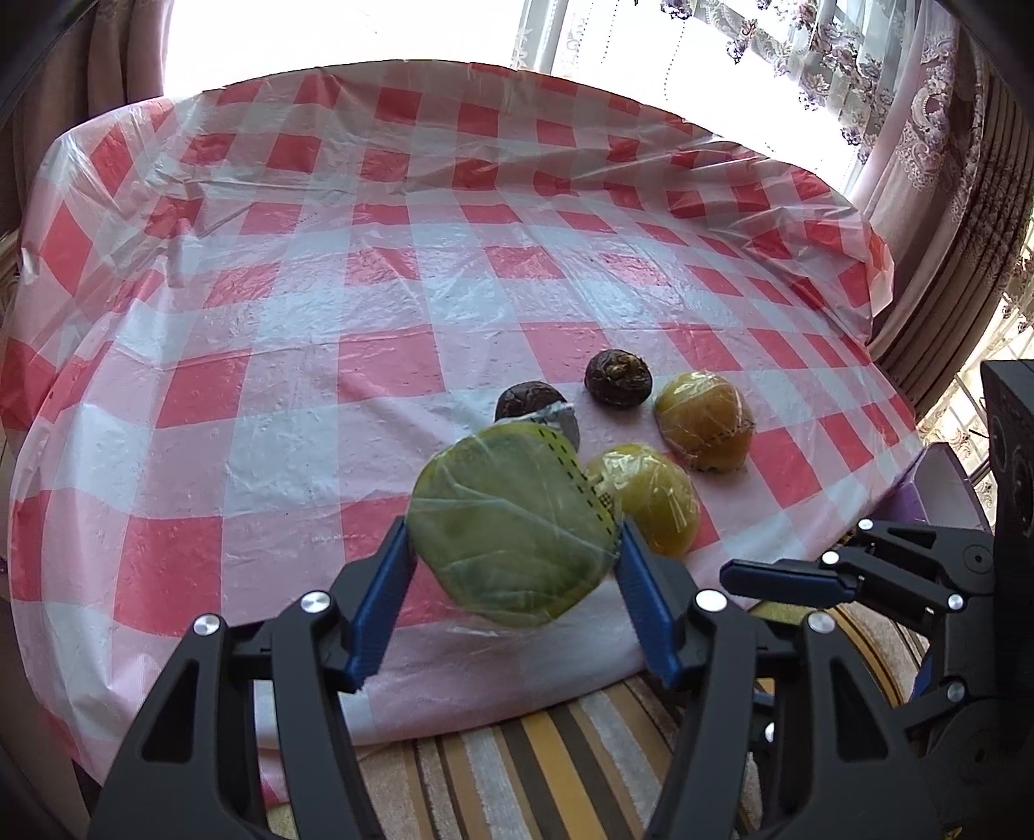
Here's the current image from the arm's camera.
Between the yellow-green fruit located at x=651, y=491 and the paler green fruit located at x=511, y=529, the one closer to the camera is the paler green fruit.
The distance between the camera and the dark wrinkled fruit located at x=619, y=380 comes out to 20.6 cm.
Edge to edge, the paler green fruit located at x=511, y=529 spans 5.2 cm.
